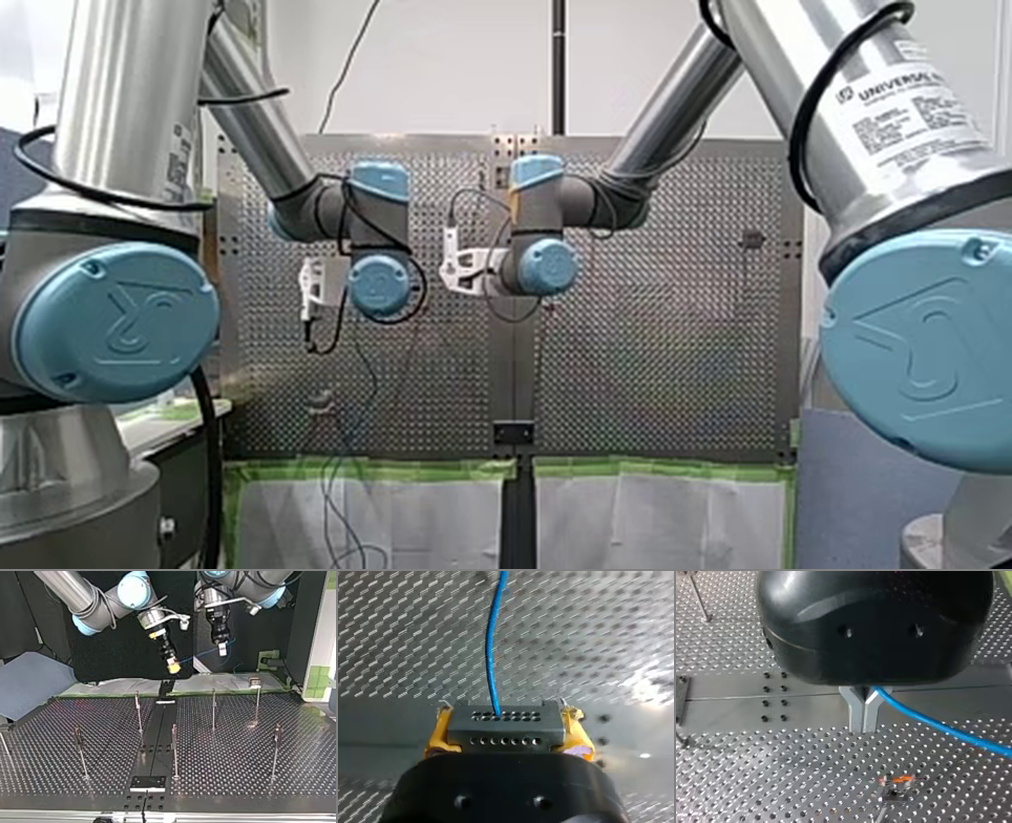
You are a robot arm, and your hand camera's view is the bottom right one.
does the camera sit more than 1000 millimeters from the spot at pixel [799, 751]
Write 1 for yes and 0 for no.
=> 0
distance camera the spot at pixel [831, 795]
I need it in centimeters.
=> Somewhere near 44.8 centimeters.
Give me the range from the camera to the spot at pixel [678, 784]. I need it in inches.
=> Around 17.5 inches.
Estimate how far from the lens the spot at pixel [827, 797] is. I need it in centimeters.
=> Close to 44.4 centimeters.
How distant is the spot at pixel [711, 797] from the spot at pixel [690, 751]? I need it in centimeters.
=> Just about 8.4 centimeters.
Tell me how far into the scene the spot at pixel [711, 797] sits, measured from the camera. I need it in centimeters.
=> 43.7 centimeters from the camera.
